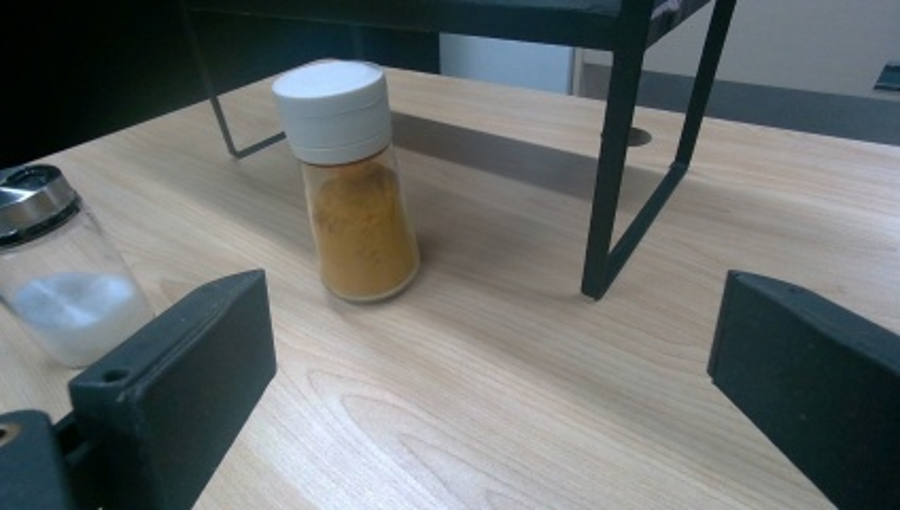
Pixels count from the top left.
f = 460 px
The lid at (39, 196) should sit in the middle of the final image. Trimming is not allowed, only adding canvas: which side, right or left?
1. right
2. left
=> 2. left
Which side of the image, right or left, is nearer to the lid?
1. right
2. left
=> 2. left
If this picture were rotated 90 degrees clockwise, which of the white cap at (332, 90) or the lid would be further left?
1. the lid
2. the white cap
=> 1. the lid
